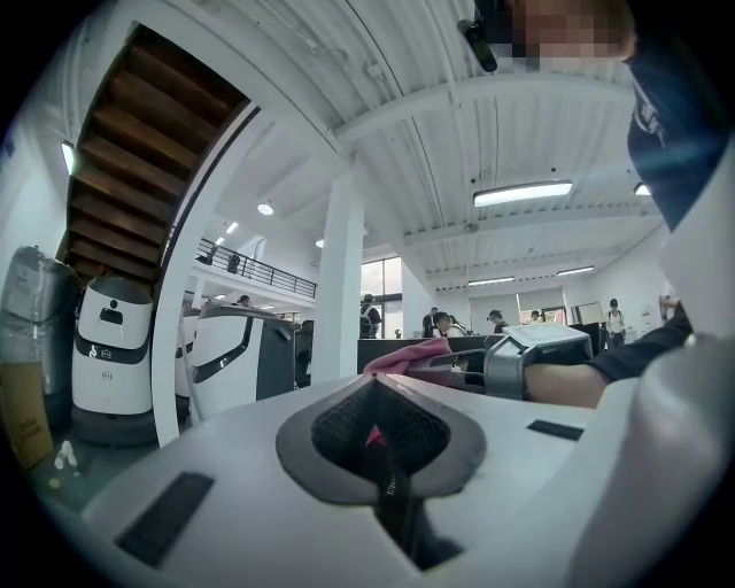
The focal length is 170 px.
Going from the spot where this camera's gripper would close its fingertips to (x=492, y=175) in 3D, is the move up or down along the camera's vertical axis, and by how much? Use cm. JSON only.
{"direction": "up", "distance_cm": 133.1}

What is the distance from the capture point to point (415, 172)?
1.661 m

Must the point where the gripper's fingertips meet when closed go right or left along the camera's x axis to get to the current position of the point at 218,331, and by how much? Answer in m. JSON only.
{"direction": "left", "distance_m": 0.892}

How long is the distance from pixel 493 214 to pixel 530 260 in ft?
7.719

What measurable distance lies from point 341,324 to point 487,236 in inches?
118.17

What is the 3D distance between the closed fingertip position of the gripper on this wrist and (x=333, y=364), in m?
0.985

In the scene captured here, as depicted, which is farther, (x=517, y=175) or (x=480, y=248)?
(x=480, y=248)

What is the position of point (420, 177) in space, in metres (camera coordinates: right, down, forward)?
(0.549, -1.252, 1.715)

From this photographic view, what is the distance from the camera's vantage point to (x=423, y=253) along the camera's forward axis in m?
3.416

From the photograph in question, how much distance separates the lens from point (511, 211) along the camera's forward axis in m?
2.013

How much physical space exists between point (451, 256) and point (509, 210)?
63.09 inches

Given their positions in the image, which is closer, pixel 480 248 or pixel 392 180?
pixel 392 180

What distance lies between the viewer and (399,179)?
1772 mm

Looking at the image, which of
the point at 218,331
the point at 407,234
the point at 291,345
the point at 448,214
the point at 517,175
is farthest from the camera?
the point at 407,234

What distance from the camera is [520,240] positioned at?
2.663m

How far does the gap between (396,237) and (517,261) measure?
3.240 meters

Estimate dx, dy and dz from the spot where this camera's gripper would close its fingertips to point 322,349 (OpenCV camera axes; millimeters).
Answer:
(-325, 335, 940)

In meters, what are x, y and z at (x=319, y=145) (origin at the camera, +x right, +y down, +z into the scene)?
(-0.417, -1.154, 1.127)

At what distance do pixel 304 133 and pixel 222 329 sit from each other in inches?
58.18

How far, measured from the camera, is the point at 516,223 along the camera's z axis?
201.1 cm

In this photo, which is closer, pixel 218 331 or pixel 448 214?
pixel 218 331

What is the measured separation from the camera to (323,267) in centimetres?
122.9

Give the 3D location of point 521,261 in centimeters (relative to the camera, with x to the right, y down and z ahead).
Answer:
(359.8, -66.5, 338.0)

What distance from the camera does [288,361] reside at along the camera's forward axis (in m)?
1.117

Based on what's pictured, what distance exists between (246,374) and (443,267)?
417.9cm

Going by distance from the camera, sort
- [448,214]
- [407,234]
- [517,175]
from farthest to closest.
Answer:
1. [407,234]
2. [448,214]
3. [517,175]

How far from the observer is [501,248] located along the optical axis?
3.013m
